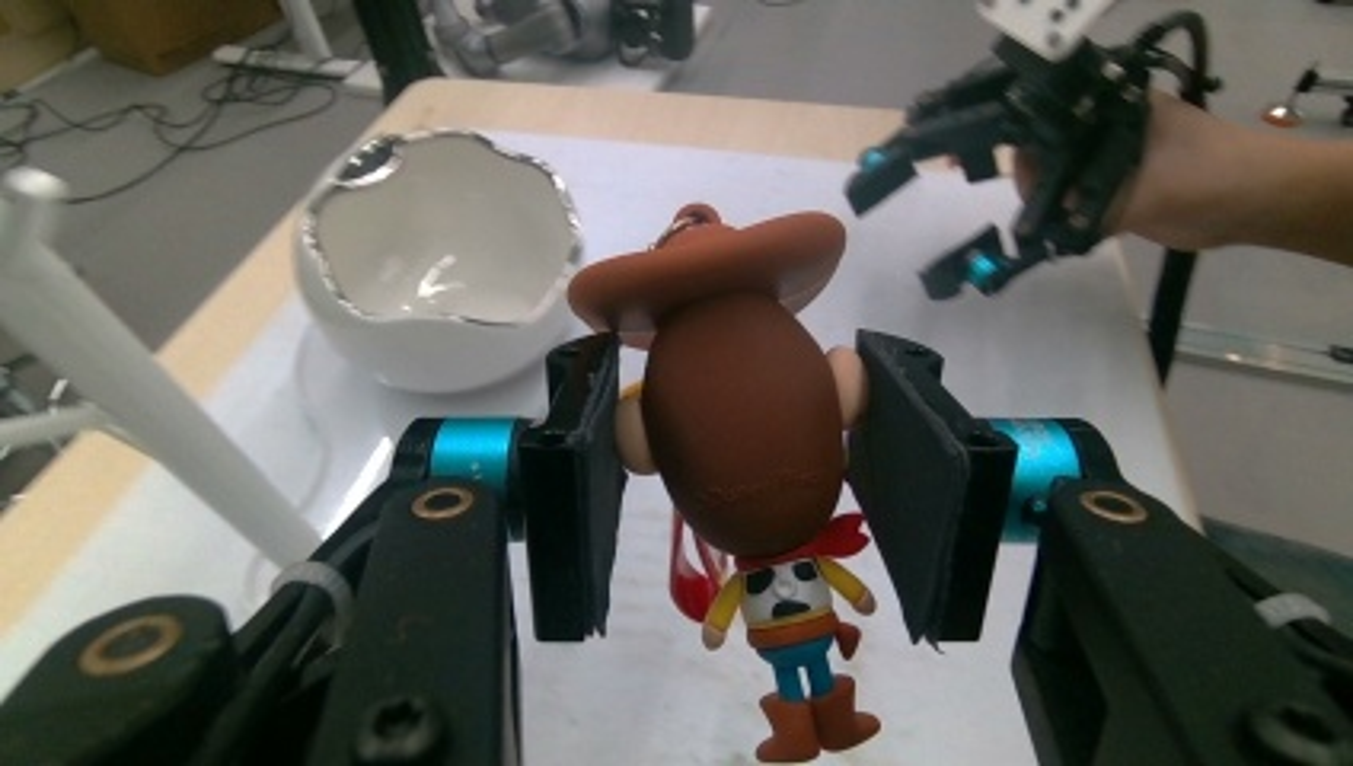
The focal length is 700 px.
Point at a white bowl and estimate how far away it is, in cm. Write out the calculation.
Pixel: (438, 244)
Edge pixels: (437, 132), (437, 390)
Apparent size = 390 - 132 = 258 px
True size: about 12.9 cm
Distance from the camera = focal length * true size / apparent size = 700 * 12.9 / 258 = 35.0 cm
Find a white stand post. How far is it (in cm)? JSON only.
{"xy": [59, 320], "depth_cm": 17.4}
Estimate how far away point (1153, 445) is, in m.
0.339
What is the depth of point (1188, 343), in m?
1.158
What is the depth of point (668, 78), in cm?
185.7
